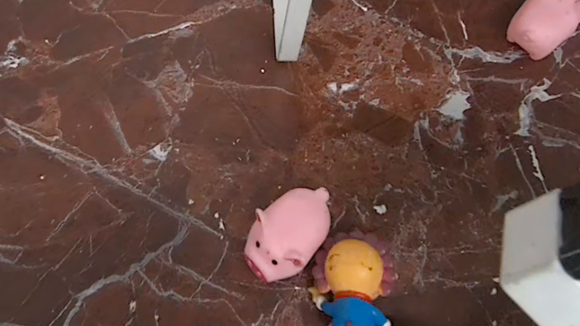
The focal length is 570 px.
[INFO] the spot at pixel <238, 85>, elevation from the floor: 0.0 inches.
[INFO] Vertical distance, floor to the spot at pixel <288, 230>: 1.0 inches.
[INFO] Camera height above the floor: 11.4 inches.
